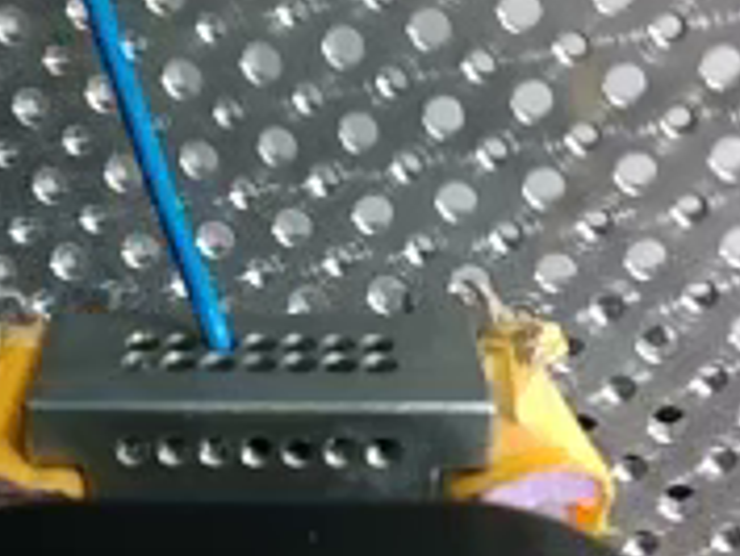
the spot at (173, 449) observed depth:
11 cm.
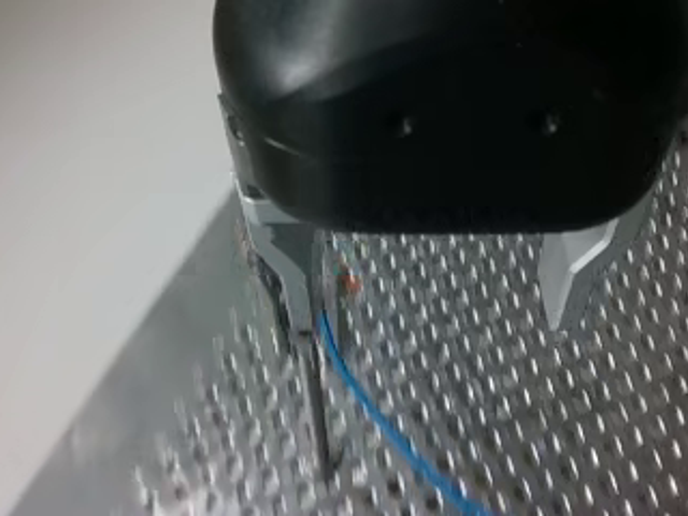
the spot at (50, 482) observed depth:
34 cm.
